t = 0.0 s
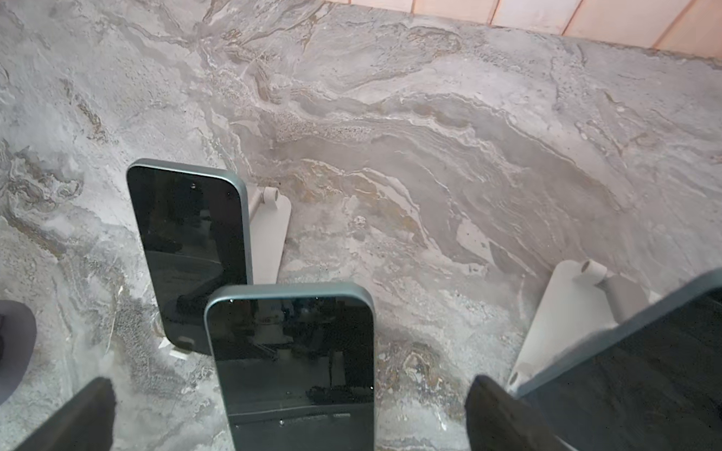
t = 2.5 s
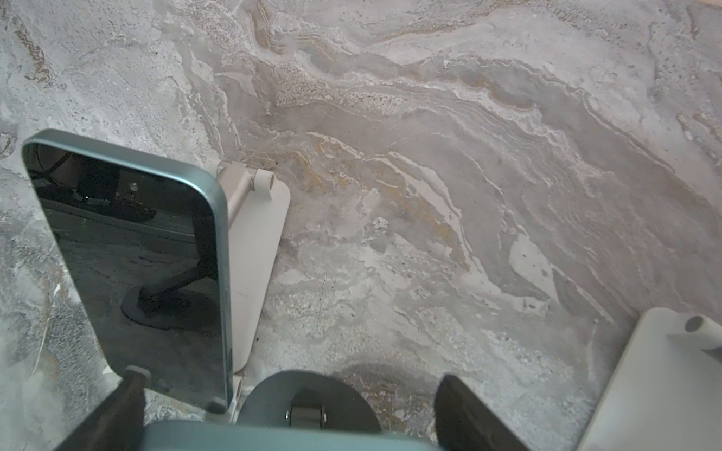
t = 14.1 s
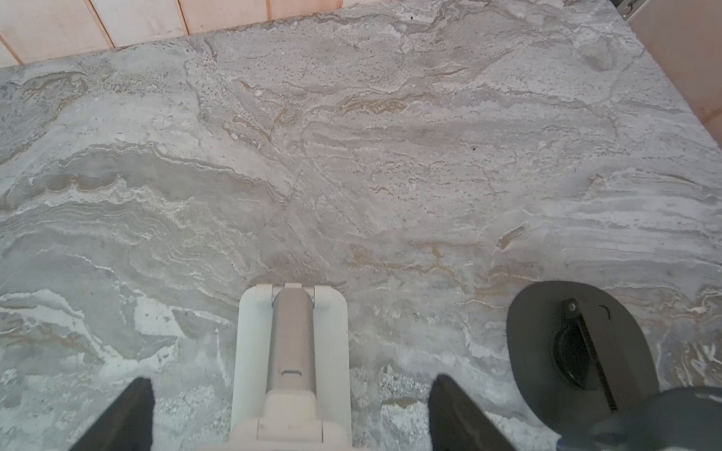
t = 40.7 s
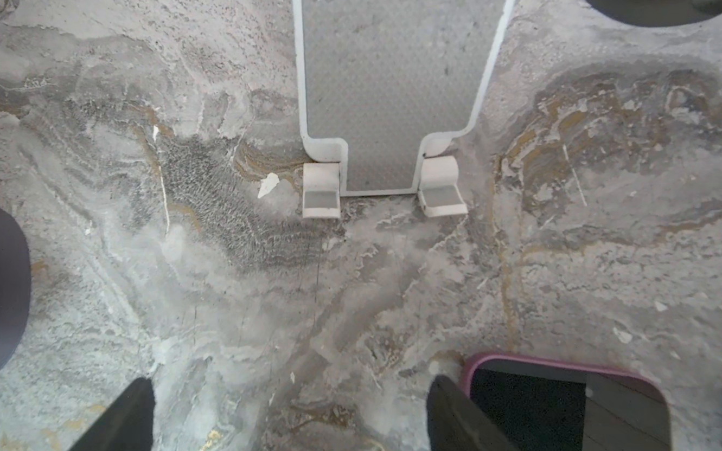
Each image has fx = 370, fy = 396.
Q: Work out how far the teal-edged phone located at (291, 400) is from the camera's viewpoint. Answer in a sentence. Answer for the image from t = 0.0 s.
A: The teal-edged phone located at (291, 400) sits about 176 millimetres away.
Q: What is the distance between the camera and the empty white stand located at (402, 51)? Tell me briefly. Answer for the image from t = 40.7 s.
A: Roughly 118 millimetres.
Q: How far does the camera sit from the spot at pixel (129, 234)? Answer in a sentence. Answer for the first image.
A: I'd estimate 302 millimetres.
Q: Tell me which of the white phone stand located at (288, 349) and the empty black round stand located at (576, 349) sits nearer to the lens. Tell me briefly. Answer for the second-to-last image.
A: The white phone stand, I think.
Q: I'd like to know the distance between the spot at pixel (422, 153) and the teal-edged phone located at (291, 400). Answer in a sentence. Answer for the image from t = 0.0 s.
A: It comes to 226 millimetres.
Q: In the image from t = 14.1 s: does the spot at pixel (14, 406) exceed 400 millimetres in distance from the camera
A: No
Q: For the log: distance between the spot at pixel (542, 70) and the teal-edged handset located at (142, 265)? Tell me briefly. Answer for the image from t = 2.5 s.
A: Approximately 278 millimetres.
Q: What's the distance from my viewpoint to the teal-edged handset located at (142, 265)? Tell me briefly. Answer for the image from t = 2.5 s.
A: Estimated at 122 millimetres.
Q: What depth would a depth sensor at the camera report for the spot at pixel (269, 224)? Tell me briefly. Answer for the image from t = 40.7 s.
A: 163 millimetres from the camera.
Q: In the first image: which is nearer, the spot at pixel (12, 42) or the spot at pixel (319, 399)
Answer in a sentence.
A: It looks like the spot at pixel (319, 399) is nearer.
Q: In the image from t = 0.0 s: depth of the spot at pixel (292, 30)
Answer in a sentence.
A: It's roughly 385 millimetres from the lens.
